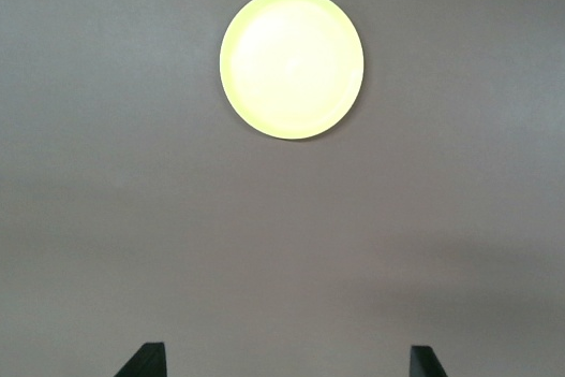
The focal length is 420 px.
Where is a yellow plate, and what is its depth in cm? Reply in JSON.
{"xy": [292, 62], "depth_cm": 54.3}
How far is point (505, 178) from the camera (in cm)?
56.8
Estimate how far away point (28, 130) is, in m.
0.575
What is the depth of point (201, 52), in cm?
54.8
